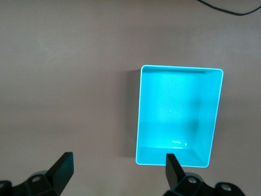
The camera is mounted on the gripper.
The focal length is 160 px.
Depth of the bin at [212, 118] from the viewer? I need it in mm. around 502 mm
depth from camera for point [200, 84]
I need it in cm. around 56 cm
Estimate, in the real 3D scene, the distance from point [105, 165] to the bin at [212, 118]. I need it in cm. around 44 cm
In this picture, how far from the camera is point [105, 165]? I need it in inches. around 25 in
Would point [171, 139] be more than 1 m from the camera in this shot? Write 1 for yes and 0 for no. 0
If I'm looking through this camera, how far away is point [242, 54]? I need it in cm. around 54 cm
